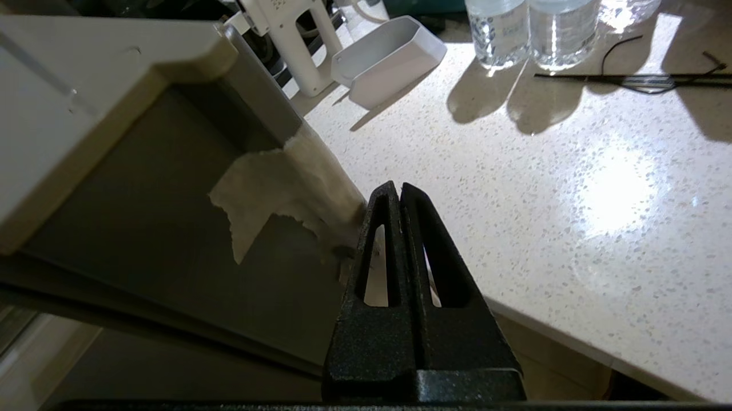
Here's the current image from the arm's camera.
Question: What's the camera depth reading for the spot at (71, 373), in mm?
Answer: about 553mm

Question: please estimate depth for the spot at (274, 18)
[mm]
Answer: about 502mm

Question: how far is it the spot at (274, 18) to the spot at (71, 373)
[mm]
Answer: about 609mm

